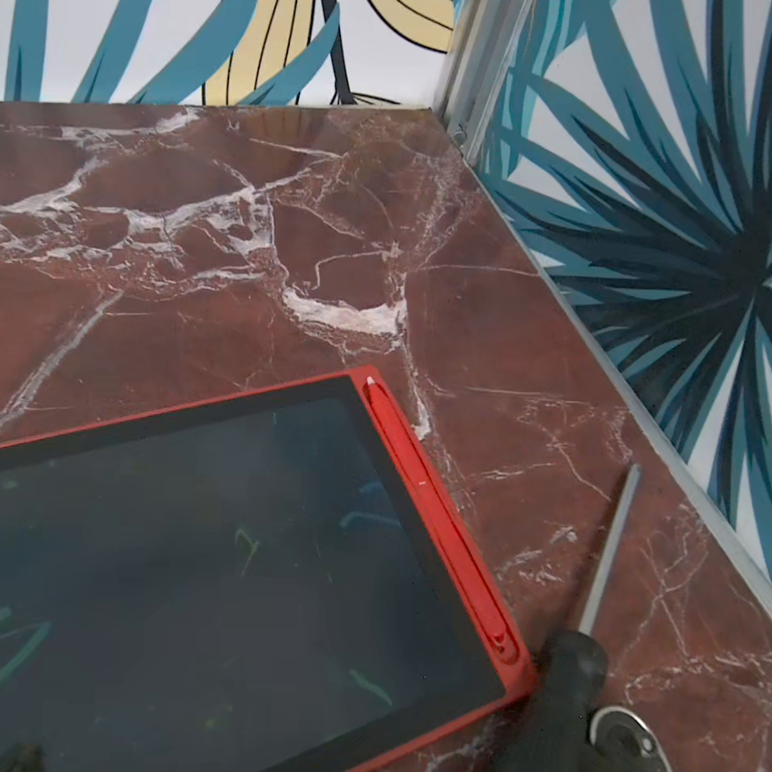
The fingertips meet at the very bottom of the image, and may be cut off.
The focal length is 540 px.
what's the side-to-side gap from the fingers to the writing tablet at x=136, y=586
2.4 inches to the left
How far do I shift left or right to line up with the red stylus at x=437, y=521?
2.0 inches to the right
How far forward, along the gripper's axis, is the writing tablet at x=136, y=586 from the tips of the jaws?
3.4 inches
